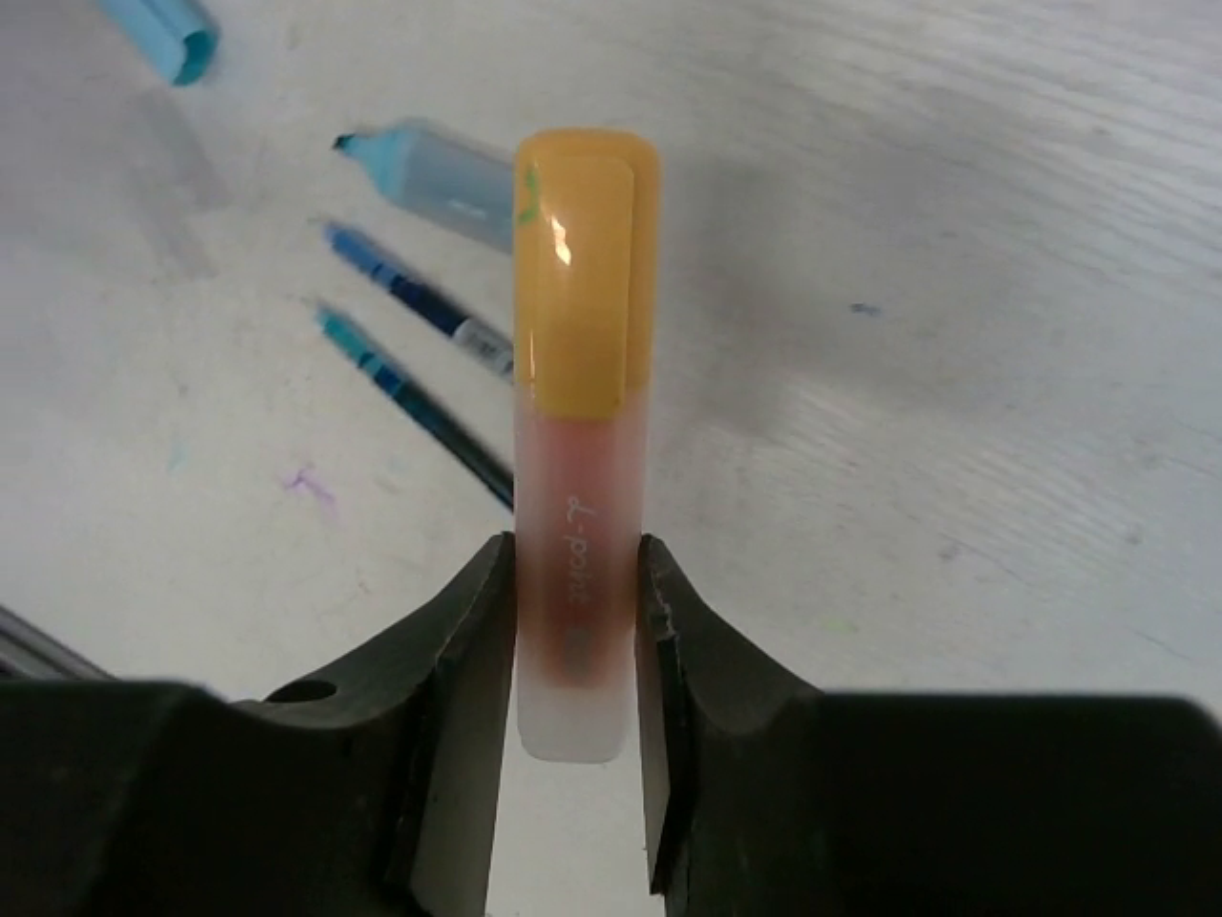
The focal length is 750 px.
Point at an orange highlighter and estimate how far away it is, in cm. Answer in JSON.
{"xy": [583, 182], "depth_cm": 11.3}
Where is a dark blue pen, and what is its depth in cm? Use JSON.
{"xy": [354, 247], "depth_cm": 24.8}
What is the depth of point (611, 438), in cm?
12.6
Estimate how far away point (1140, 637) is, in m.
0.213
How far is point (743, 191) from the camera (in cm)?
20.6
